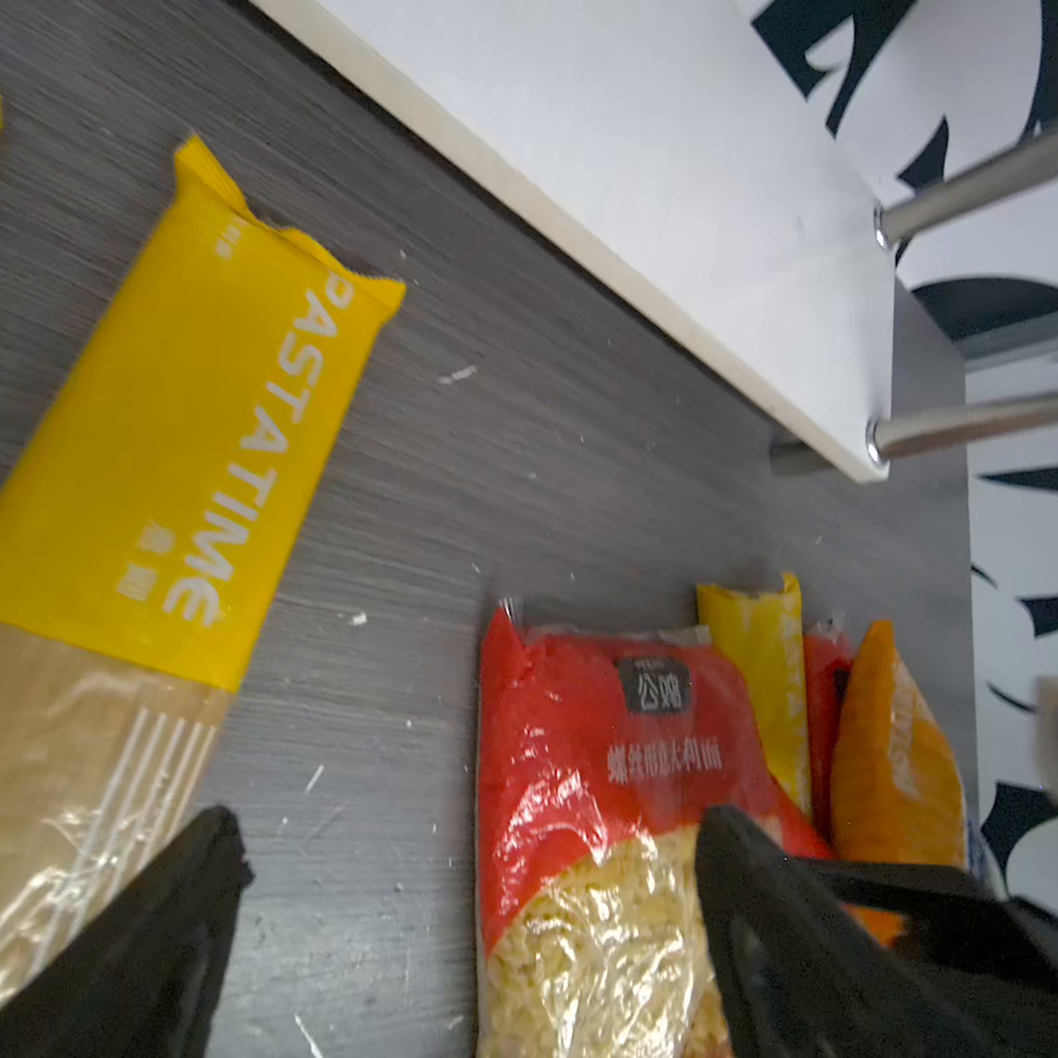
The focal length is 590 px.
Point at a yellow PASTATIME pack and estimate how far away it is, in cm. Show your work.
Location: (139, 531)
Edge pixels: (86, 648), (304, 236)
Apparent size = sqrt((304 - 86)**2 + (648 - 236)**2) = 466 px
Real size ~ 14.6 cm
Depth = focal length * real size / apparent size = 590 * 14.6 / 466 = 18.5 cm
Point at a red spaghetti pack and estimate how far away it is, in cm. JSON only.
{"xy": [615, 725], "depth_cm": 25.5}
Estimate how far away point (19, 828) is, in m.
0.154
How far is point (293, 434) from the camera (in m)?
0.201
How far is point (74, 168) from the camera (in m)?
0.197
